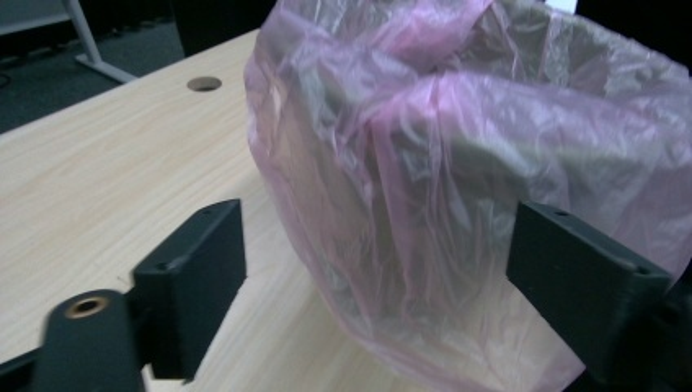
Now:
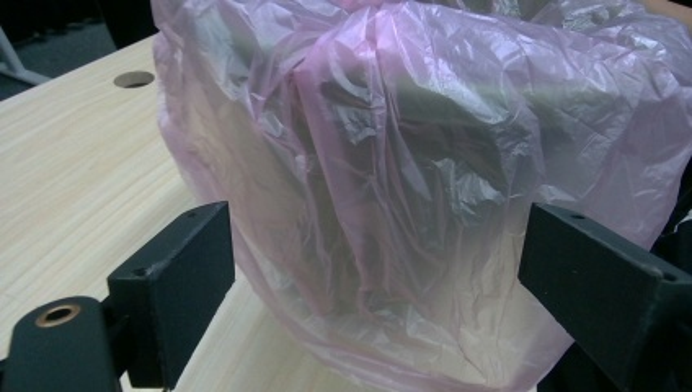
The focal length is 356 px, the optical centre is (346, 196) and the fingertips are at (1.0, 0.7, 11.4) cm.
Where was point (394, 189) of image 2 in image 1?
[441, 219]
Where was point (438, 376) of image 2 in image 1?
[464, 379]
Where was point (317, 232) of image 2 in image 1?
[374, 247]
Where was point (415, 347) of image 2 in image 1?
[447, 352]
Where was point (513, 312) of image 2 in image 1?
[535, 335]
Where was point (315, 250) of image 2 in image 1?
[371, 261]
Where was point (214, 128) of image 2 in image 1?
[300, 154]
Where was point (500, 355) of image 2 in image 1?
[520, 369]
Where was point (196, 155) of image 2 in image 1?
[279, 171]
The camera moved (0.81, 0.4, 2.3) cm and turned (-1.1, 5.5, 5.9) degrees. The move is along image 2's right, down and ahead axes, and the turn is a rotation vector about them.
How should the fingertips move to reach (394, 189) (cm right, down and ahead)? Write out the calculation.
Match in image 1: (441, 219)
Lens distortion: small
Corrected for the turn = (441, 219) rotated by (1.1, -5.5, -5.9) degrees = (407, 204)
Shift in y = 204 − 189 = 15 px
Pixels from centre = 204 − 196 = 8 px
Depth = (focal length × move down − pixels from centre × move ahead) ÷ shift = (356 × 0.4 − 8 × 2.3) ÷ 15 = (142.4 − 18.4) ÷ 15 = 124 ÷ 15 = 8.3 cm
Right of the camera = (x − centre x) × depth ÷ focal length = (394 − 346) × 8.3 ÷ 356 = 1.1 cm
Down from the camera = (y − centre y) × depth ÷ focal length = (189 − 196) × 8.3 ÷ 356 = -0.2 cm
Offset = (right, down, depth) − fingertips = (1.1, -0.2, 8.3) − (1.0, 0.7, 11.4) = (0.1, -0.9, -3.1) cm
Would the fingertips close on that exact spot? maybe
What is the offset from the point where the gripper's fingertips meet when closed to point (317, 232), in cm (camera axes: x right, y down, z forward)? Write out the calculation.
Match in image 1: (374, 247)
Lens distortion: small
Corrected for the turn = (374, 247) rotated by (1.1, -5.5, -5.9) degrees = (345, 239)
Shift in x = 345 − 317 = 28 px
Pixels from centre = 345 − 346 = -1 px
Depth = (focal length × move right − pixels from centre × move ahead) ÷ shift = (356 × 0.81 − (-1) × 2.3) ÷ 28 = (288.36 − (-2.3)) ÷ 28 = 290.66 ÷ 28 = 10.4 cm
Right of the camera = (x − centre x) × depth ÷ focal length = (317 − 346) × 10.4 ÷ 356 = -0.8 cm
Down from the camera = (y − centre y) × depth ÷ focal length = (232 − 196) × 10.4 ÷ 356 = 1.1 cm
Offset = (right, down, depth) − fingertips = (-0.8, 1.1, 10.4) − (1.0, 0.7, 11.4) = (-1.8, 0.4, -1.0) cm
Would the fingertips close on that exact spot? yes
